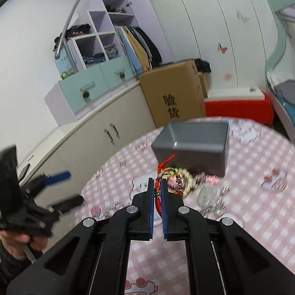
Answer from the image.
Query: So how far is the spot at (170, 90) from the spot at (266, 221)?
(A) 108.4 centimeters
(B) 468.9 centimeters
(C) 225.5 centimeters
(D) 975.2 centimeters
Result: A
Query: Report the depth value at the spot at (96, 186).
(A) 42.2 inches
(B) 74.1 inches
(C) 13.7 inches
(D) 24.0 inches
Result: C
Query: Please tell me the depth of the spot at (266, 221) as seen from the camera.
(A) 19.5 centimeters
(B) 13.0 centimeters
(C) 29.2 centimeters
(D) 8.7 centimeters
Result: B
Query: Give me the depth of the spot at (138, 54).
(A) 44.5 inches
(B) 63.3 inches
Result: A
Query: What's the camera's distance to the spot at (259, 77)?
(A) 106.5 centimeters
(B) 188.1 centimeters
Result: A
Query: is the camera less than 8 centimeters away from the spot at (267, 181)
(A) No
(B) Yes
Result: A
